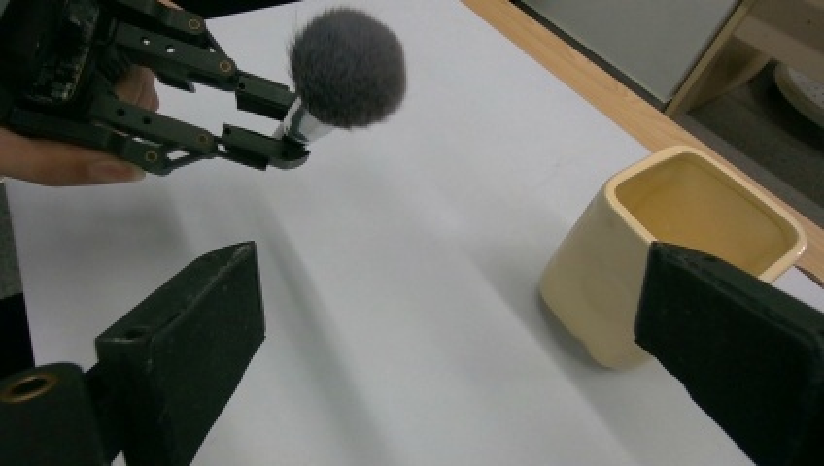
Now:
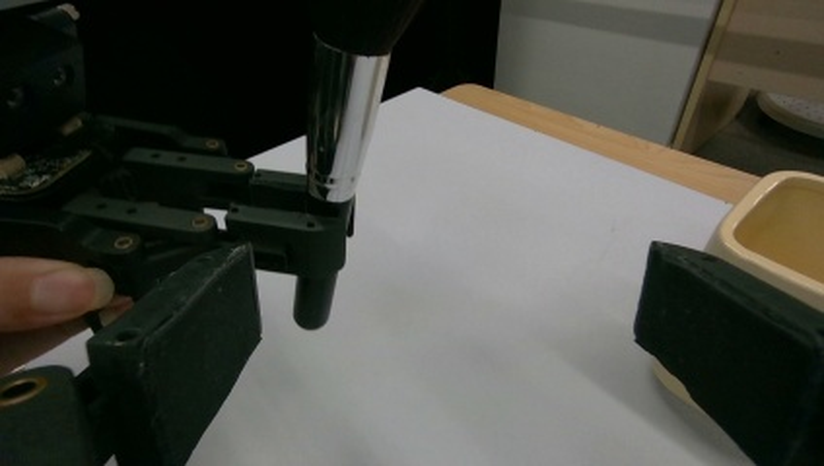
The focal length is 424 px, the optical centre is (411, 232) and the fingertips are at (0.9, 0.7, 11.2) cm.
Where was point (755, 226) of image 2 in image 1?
[644, 188]
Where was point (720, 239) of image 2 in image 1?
[604, 192]
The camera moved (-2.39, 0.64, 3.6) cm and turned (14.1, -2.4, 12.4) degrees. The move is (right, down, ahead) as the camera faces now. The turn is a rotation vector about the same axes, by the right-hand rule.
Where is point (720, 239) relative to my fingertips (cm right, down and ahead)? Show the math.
In image 1: (604, 192)
Lens distortion: small
With the camera's turn undone = (604, 192) rotated by (-14.1, 2.4, -12.4) degrees = (623, 253)
Disparity in x = 623 - 720 = -97 px
Pixels from centre = 623 - 411 = 212 px
Depth = (focal length · move right - pixels from centre · move ahead) / disparity = (424 · (-2.39) - 212 · 3.6) / (-97) = (-1013.36 - 763.2) / (-97) = -1776.56 / (-97) = 18.3 cm
Right of the camera = (x - centre x) · depth / focal length = (720 - 411) · 18.3 / 424 = 13.3 cm
Down from the camera = (y - centre y) · depth / focal length = (239 - 232) · 18.3 / 424 = 0.3 cm
Offset = (right, down, depth) - fingertips = (13.3, 0.3, 18.3) - (0.9, 0.7, 11.2) = (12.4, -0.4, 7.1) cm
Between the fingers? no
